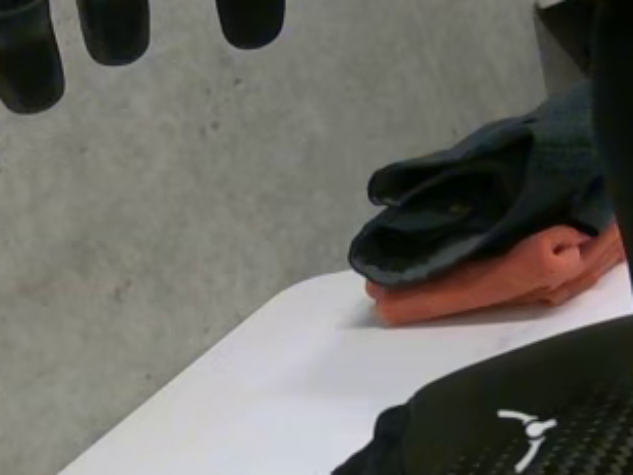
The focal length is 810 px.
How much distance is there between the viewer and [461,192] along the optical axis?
24.47 inches

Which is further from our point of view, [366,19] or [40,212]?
[366,19]

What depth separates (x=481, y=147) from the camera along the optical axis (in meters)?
0.61

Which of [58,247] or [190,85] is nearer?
[58,247]

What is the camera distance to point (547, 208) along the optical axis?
1.889ft

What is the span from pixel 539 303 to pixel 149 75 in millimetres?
499

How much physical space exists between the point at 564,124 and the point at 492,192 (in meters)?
0.07

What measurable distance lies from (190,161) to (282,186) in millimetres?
151

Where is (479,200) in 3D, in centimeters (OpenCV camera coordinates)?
(11.9, -2.6, 60.8)

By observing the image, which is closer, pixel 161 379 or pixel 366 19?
pixel 161 379

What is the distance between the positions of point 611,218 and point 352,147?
60.4cm

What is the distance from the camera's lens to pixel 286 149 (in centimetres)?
104.6

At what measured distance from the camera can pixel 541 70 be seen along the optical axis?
1.69 m

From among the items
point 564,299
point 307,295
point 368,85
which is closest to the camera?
point 564,299

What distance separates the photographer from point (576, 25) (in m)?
1.83

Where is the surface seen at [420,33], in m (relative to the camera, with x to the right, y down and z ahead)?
(0.163, -0.319, 1.346)

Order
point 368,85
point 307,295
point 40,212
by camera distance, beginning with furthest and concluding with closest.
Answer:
point 368,85 → point 307,295 → point 40,212

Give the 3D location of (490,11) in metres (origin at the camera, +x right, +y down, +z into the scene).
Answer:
(0.314, -0.406, 1.553)

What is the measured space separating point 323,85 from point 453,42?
38.7 centimetres

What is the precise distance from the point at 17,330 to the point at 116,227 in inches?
6.15

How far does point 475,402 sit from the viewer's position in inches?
9.60

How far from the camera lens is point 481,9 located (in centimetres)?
153.3

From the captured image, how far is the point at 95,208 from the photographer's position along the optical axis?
0.80 meters
